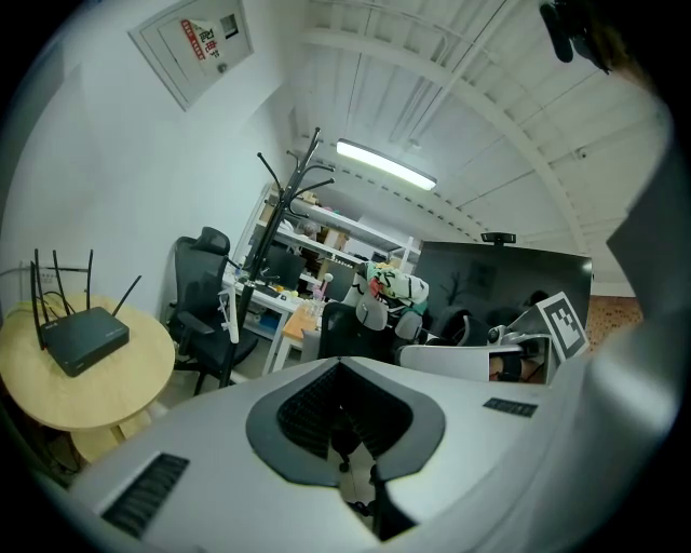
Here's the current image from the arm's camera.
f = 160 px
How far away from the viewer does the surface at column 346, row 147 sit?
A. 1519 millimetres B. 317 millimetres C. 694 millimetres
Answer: A
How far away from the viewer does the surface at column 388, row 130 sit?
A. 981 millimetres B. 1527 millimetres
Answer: B
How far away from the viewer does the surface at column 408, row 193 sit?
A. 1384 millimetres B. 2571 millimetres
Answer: B
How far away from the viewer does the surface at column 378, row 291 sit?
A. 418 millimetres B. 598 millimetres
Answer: B
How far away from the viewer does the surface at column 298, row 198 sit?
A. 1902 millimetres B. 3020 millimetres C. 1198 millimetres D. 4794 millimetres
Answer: A
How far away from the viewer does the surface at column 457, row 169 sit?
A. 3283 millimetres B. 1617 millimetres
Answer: B
